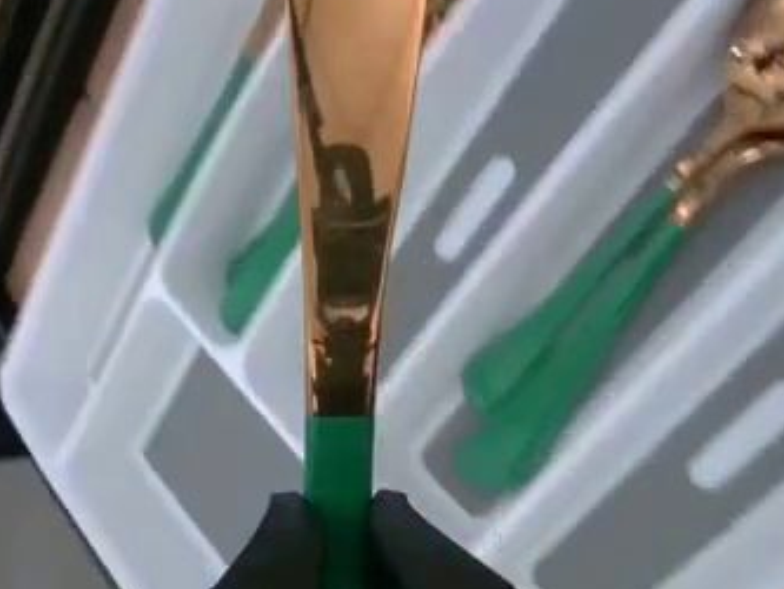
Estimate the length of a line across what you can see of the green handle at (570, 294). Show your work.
True size ≈ 9.3 cm
Edge pixels: (468, 397), (674, 190)
Size in the image = √((674 − 468)² + (397 − 190)²) = 292 px
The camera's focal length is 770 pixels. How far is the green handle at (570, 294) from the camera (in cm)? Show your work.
Depth = focal length × true size / size in the image = 770 × 9.3 / 292 = 24.5 cm
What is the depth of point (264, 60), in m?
0.30
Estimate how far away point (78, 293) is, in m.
0.39
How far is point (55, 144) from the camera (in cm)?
43.2
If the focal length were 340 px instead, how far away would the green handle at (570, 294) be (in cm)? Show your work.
Depth = focal length × true size / size in the image = 340 × 9.3 / 292 = 10.8 cm
